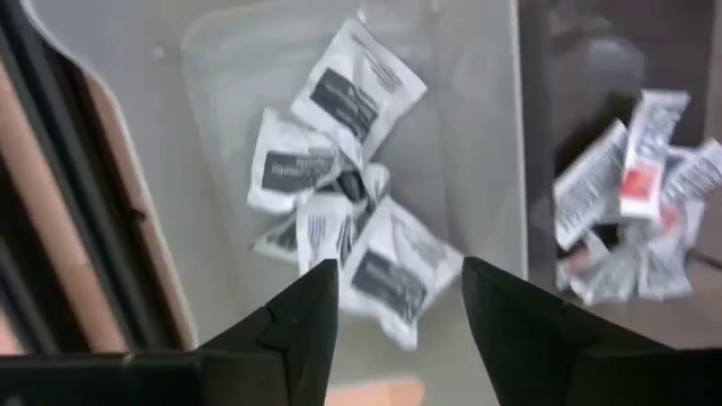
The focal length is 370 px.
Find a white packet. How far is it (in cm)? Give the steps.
Position in the image: (362, 89)
Edge pixels: (323, 131), (390, 51)
Apparent span = √((390 - 323)² + (131 - 51)²) = 104 px
Real span ≈ 5.1 cm
Depth = focal length · real span / apparent span = 370 · 5.1 / 104 = 18.1 cm
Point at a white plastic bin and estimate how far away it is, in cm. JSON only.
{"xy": [194, 61], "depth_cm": 17.6}
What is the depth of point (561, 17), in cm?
17.9
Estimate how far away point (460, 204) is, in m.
0.199
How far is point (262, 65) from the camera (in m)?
0.178
